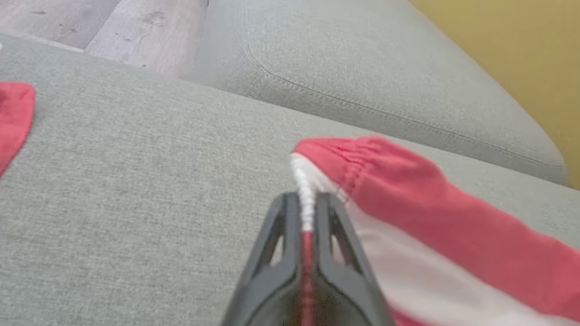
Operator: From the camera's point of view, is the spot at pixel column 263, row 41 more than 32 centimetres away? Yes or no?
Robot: yes
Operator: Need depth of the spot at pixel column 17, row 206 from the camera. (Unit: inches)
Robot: 7.5 inches
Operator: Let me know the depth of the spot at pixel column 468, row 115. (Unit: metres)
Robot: 0.643 metres
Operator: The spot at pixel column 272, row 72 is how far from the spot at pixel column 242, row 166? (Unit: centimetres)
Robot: 31.0 centimetres
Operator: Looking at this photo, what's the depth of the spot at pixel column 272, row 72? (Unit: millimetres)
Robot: 561 millimetres
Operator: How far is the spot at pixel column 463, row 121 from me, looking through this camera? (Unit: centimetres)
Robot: 63.2 centimetres
